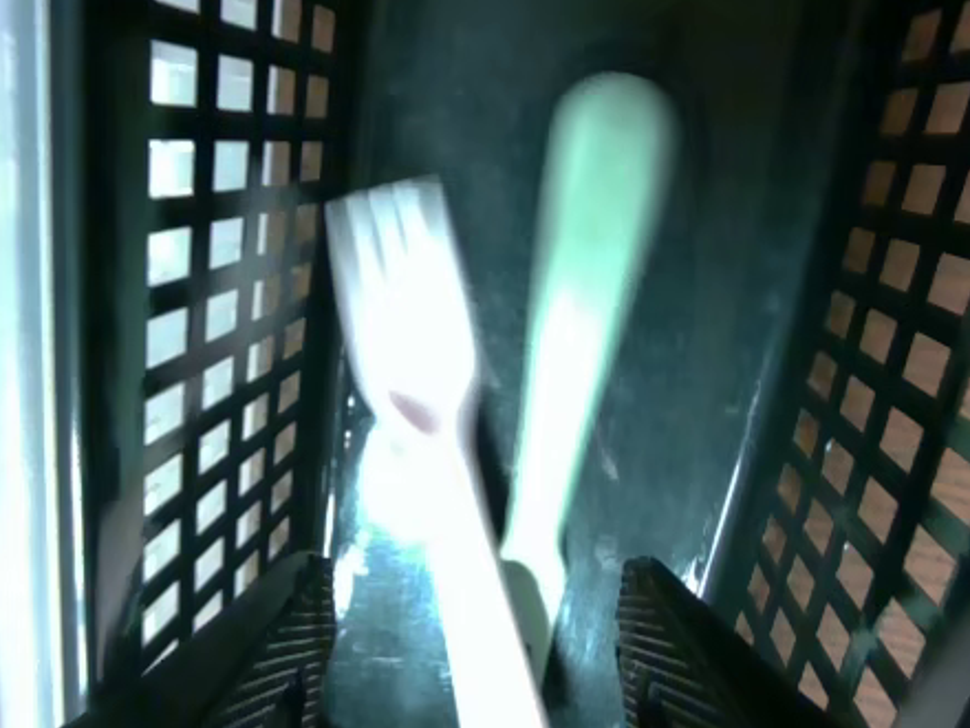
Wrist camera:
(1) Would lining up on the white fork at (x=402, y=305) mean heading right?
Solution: no
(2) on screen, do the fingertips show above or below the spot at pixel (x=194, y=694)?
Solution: above
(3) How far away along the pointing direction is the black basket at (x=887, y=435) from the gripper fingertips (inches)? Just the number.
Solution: 1.1
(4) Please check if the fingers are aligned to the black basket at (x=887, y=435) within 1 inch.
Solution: no
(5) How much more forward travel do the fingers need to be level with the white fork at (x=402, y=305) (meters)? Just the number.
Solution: 0.076
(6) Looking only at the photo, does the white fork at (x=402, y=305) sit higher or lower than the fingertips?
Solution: higher
